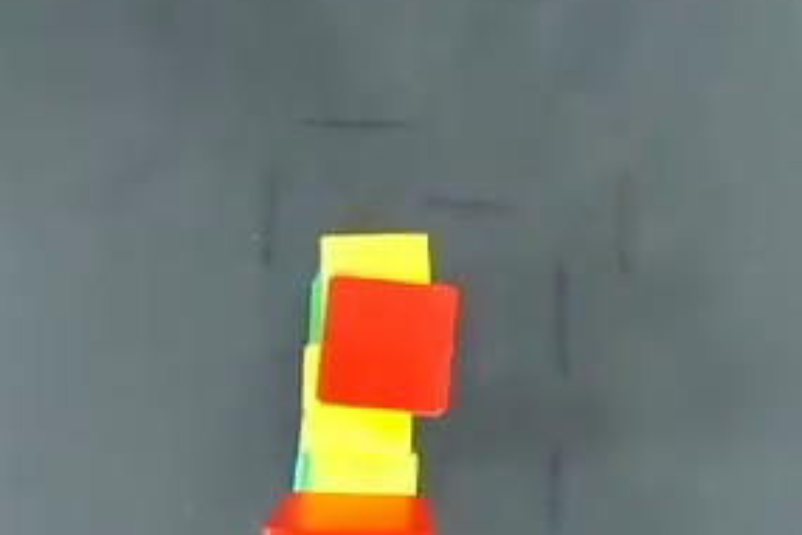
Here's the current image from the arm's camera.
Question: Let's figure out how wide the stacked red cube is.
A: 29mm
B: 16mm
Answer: A

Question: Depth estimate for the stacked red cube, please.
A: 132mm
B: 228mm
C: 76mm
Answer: A

